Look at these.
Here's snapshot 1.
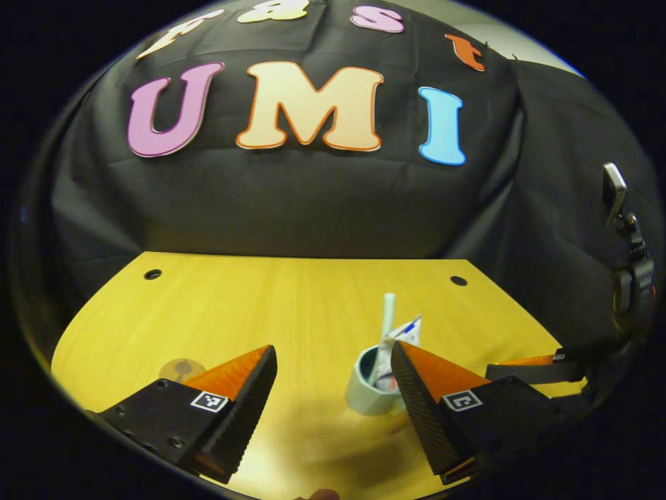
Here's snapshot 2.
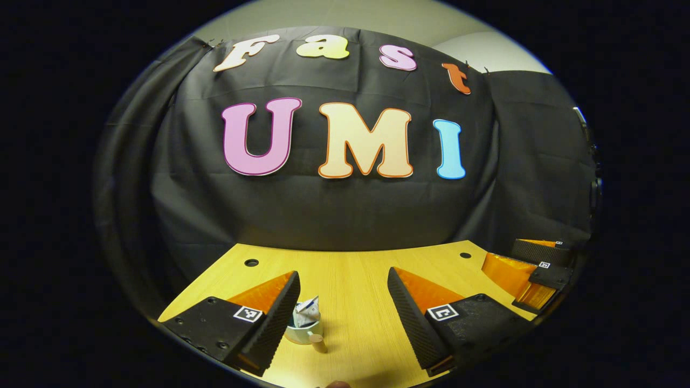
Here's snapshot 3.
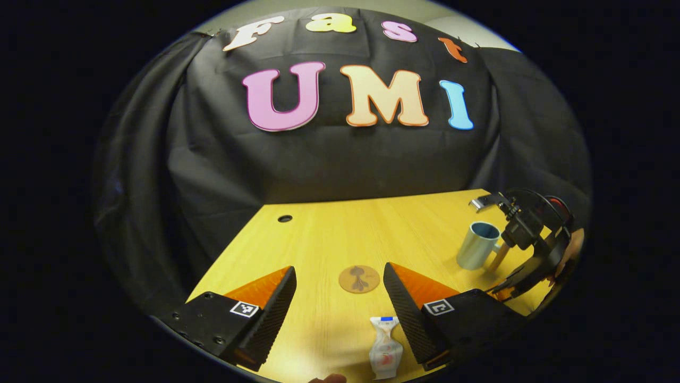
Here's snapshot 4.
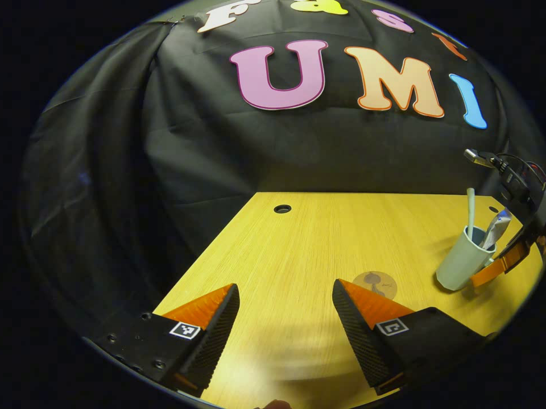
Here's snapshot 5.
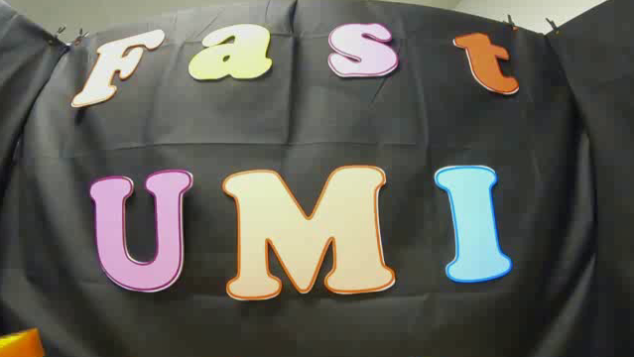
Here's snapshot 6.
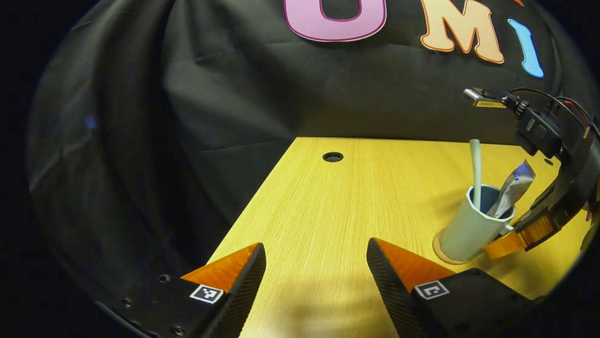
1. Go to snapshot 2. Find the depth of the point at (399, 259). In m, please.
about 0.585 m
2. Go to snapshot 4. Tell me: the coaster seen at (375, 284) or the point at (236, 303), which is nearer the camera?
the point at (236, 303)
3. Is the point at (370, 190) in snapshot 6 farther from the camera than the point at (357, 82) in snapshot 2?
no
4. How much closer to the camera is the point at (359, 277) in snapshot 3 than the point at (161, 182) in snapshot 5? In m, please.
0.367 m
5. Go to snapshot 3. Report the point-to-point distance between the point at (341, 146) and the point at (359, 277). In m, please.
about 0.503 m
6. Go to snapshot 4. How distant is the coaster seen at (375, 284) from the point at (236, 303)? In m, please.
about 0.239 m
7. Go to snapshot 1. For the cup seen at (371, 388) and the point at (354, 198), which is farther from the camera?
the point at (354, 198)
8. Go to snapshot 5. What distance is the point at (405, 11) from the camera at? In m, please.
about 0.909 m
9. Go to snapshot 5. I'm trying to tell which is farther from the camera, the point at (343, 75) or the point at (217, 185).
the point at (343, 75)
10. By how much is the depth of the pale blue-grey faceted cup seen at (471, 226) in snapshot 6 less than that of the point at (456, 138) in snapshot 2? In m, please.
0.425 m
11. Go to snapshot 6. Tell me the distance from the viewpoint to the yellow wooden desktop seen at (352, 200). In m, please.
about 0.350 m
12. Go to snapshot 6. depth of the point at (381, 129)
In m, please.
about 0.557 m
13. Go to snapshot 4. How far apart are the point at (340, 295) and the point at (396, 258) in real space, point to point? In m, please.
about 0.257 m
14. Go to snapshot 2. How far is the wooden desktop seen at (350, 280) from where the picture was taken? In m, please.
about 0.447 m
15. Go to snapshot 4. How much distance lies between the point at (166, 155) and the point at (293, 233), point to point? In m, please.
about 0.558 m
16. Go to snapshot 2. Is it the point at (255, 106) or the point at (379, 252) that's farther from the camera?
the point at (379, 252)
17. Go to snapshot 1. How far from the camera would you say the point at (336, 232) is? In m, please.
about 0.600 m
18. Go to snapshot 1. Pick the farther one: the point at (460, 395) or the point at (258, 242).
the point at (258, 242)
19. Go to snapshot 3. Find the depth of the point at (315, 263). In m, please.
about 0.352 m
